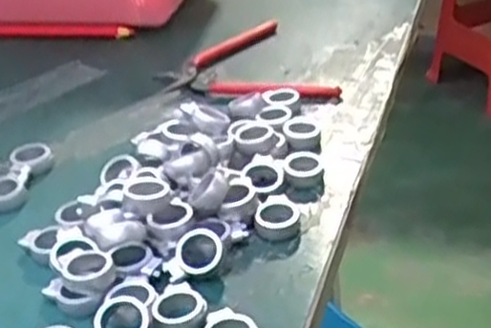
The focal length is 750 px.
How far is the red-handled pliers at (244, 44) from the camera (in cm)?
58.4
